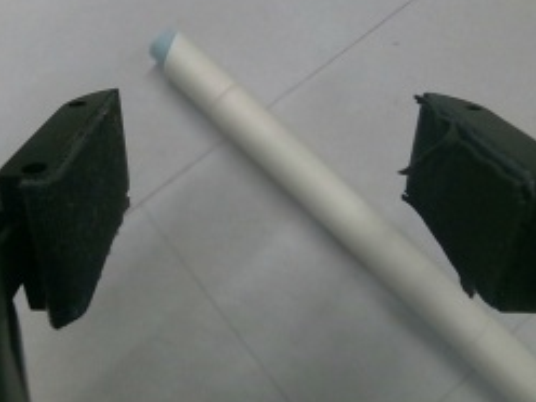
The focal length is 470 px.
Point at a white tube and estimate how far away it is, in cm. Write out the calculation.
Pixel: (487, 346)
Edges: (348, 247), (377, 217)
Size in the image = sqrt((377 - 348)^2 + (247 - 217)^2) = 42 px
Real size ≈ 1.1 cm
Distance from the camera = focal length * real size / size in the image = 470 * 1.1 / 42 = 12.3 cm
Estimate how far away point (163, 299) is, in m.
0.129
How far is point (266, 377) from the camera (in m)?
0.124
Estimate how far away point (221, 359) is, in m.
0.125
